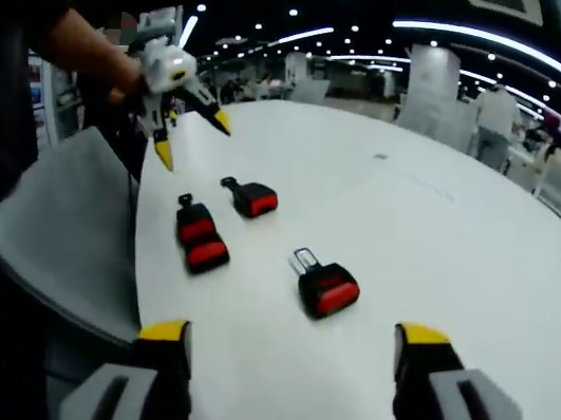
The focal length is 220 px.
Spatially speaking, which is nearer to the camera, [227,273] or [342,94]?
[227,273]

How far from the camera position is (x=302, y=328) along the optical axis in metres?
0.185

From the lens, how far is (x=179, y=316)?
193mm

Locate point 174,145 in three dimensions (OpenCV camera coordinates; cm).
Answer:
(-38.6, -24.5, 73.5)

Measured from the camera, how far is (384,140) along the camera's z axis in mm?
744

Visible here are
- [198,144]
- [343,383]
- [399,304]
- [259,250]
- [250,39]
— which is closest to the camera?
[343,383]

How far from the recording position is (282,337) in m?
0.178

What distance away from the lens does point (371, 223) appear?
320mm

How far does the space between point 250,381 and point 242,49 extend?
20.919ft

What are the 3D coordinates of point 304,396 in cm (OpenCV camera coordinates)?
(1.9, 14.6, 13.0)

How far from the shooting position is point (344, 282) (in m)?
0.198

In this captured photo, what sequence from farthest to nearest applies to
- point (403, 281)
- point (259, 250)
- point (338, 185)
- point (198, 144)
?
point (198, 144) → point (338, 185) → point (259, 250) → point (403, 281)

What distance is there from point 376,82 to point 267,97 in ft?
8.415

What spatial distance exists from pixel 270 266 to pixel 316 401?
158 mm

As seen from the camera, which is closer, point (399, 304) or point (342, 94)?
point (399, 304)

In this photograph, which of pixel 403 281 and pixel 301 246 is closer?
pixel 403 281

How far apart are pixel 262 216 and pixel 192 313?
0.590ft

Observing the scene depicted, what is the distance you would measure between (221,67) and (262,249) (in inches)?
238.80

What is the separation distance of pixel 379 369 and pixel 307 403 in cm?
6.9

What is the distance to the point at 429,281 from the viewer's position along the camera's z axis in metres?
0.220

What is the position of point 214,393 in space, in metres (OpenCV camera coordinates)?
(-0.054, 0.147, 0.130)

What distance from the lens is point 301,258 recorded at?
0.824 feet

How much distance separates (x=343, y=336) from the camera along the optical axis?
176 mm
